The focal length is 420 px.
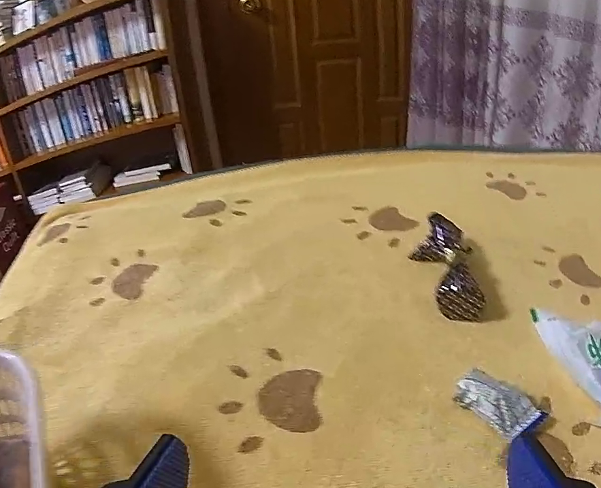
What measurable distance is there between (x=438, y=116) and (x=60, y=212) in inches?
48.43

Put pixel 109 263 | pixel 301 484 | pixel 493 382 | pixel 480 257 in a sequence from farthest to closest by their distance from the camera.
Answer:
pixel 109 263 > pixel 480 257 > pixel 493 382 > pixel 301 484

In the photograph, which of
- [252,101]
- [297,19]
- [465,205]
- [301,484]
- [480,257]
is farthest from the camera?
[252,101]

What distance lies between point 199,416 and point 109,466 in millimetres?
60

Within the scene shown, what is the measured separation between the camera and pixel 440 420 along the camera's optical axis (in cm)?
19.6

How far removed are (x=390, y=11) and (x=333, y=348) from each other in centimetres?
157.8

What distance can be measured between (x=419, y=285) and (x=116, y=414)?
217mm

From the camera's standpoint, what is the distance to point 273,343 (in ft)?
0.83

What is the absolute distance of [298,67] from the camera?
156.6cm

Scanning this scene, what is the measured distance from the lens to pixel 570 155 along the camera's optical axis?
45.3 centimetres

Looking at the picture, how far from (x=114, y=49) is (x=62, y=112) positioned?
0.34 m

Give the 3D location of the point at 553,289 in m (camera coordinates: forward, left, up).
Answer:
(0.269, -0.186, -0.027)

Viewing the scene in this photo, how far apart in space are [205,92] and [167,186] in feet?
4.18

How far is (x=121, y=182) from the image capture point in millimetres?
1615

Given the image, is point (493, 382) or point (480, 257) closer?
point (493, 382)

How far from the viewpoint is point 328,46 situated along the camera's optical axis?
152.3cm

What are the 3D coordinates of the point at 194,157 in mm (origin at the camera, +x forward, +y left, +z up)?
(1560, 408, 341)

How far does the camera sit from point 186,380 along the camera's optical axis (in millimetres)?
233

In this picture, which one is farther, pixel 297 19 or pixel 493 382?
pixel 297 19

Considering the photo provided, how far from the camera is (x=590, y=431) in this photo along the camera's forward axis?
172 mm

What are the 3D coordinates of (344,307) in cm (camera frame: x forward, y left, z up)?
(27.3, -2.9, -4.2)

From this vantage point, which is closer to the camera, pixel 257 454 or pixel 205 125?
pixel 257 454

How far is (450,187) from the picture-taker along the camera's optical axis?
403mm
